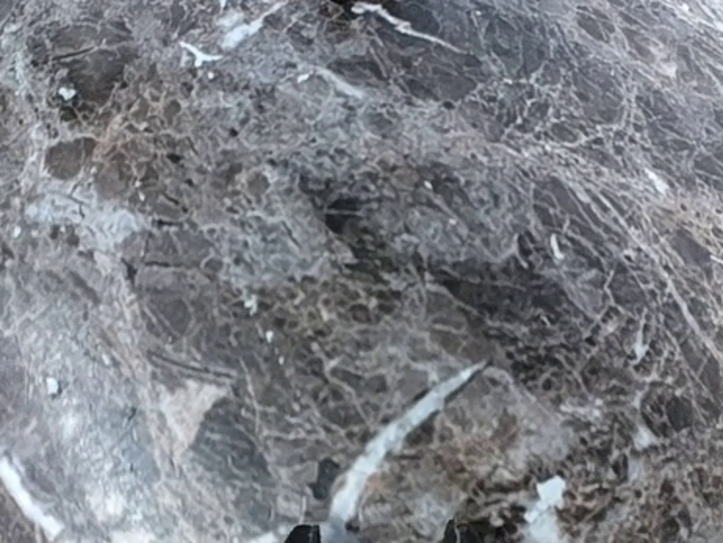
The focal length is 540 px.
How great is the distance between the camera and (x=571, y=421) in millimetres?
106

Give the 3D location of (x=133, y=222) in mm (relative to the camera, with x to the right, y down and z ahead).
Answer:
(-58, -12, 129)

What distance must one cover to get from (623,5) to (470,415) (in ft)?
0.52

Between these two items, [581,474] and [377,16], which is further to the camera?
[377,16]

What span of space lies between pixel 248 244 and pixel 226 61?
0.07 m

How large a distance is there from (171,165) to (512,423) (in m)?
0.11

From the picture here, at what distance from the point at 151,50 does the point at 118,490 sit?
13.2cm

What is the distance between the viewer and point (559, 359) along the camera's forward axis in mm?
112

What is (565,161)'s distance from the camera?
0.442ft

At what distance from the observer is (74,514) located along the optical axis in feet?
0.32

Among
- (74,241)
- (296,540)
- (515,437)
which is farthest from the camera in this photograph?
(74,241)

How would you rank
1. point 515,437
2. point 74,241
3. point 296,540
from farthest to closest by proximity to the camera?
point 74,241, point 515,437, point 296,540

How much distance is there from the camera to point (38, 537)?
0.10m

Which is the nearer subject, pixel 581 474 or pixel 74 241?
pixel 581 474

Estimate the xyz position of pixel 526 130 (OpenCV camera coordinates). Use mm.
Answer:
(45, -39, 139)

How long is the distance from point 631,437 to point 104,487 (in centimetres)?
11.6

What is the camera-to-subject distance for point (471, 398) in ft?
0.36

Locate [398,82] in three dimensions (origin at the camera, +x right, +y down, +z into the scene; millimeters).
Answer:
(10, -54, 147)

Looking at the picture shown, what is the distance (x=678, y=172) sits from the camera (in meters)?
0.13

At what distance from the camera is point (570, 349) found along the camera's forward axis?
0.11 metres

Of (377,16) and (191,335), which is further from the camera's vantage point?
(377,16)

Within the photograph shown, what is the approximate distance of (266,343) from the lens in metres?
0.12
